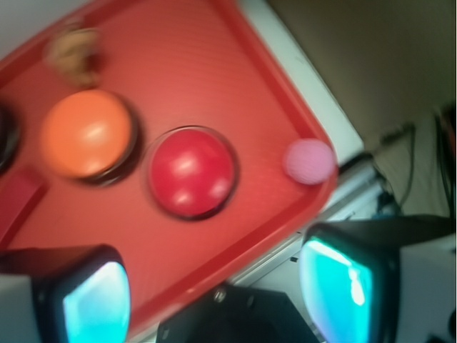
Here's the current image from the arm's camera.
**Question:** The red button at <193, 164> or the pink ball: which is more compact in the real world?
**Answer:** pink ball

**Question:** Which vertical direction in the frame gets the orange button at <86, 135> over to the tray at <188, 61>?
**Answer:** up

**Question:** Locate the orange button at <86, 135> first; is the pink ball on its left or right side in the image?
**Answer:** right

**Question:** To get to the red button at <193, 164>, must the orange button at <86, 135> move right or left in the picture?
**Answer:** right

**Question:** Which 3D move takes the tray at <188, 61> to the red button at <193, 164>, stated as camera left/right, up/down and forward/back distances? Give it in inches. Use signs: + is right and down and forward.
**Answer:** [0.4, 4.4, -1.8]

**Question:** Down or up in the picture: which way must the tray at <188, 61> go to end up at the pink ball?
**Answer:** down

